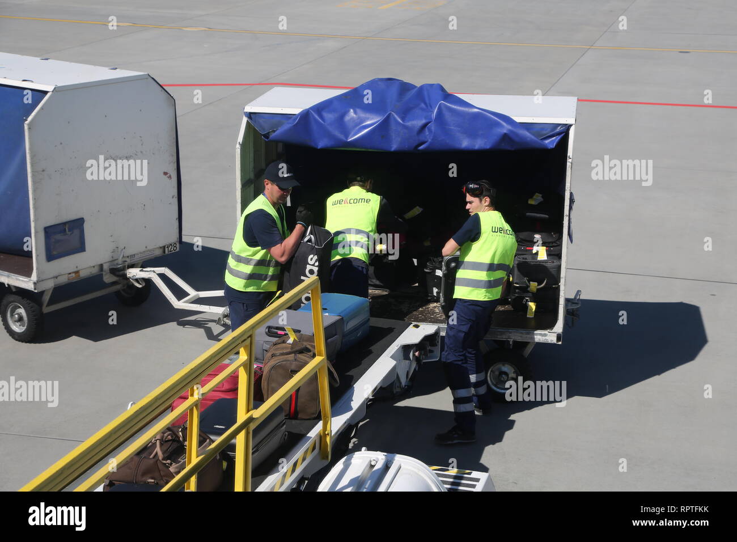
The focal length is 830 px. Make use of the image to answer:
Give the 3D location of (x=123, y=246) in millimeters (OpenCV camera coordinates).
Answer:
(-2592, -255, 8789)

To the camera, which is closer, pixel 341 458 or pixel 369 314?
pixel 341 458

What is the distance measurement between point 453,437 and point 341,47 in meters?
19.4

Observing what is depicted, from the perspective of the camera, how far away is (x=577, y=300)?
26.2 feet

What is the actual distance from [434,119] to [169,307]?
3994 mm

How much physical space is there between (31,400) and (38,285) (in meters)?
1.22

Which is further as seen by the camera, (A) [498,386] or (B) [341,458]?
(A) [498,386]

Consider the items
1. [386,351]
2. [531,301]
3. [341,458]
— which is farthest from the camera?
[531,301]

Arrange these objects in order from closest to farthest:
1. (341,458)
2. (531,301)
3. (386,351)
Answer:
1. (341,458)
2. (386,351)
3. (531,301)

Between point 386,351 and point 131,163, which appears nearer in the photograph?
point 386,351

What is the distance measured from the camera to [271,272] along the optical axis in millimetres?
6895

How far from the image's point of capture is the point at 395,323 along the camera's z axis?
7.23 metres

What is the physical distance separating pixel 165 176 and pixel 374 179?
2301 mm

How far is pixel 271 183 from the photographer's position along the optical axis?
22.1 feet

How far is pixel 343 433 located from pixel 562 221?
355 centimetres

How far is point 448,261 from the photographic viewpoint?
6.88 m

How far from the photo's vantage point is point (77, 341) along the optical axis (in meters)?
8.49

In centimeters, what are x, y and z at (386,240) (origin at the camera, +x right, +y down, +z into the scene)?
(18, -31, 849)

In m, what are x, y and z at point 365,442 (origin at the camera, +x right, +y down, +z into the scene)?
(-0.03, 1.39, 6.74)

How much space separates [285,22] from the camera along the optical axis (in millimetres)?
27984

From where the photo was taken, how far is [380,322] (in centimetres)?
728

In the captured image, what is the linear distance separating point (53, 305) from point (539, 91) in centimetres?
1383

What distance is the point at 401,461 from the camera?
15.3ft
